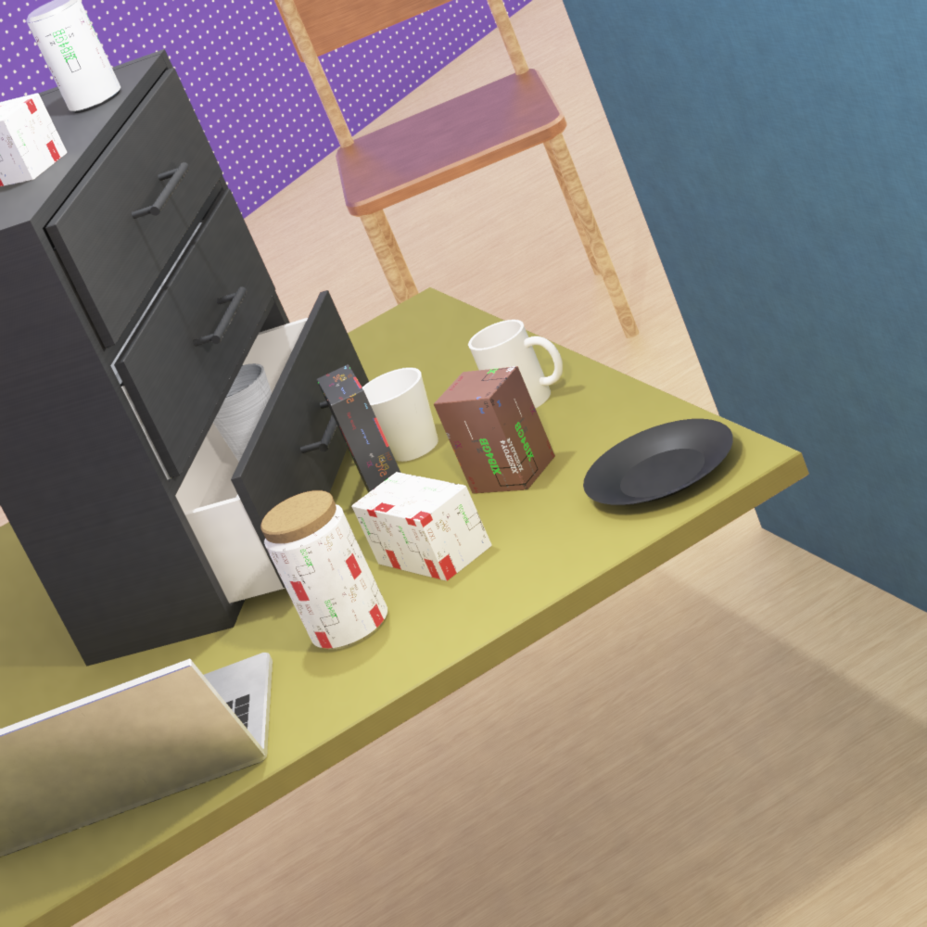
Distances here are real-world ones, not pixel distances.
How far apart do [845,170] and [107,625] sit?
1031 mm

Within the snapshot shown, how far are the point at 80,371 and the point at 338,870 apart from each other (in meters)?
1.06

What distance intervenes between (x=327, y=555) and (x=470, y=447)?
0.935ft

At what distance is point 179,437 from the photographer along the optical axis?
8.341 ft

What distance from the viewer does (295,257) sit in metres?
5.68

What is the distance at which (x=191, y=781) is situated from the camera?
7.518 feet

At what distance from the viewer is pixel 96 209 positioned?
8.188 feet

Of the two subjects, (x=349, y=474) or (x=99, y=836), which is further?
(x=349, y=474)

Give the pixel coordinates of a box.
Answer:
(359, 426)

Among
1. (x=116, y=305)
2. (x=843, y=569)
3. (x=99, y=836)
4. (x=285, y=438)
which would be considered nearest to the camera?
(x=99, y=836)

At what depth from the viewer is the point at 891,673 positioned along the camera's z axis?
10.333 ft

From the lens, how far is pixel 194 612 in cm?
257.2

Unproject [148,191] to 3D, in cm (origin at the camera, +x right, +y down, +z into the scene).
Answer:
(-35.8, -31.0, 264.0)

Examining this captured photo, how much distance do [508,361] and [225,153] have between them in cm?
345.7

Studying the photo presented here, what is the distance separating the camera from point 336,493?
2783 mm

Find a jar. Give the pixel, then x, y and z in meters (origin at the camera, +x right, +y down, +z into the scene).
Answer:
(323, 570), at (-0.144, 0.110, 2.387)

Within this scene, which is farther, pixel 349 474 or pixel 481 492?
pixel 349 474

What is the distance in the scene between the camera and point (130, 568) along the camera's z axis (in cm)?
255.6

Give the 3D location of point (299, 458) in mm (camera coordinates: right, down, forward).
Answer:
(-189, -6, 2685)
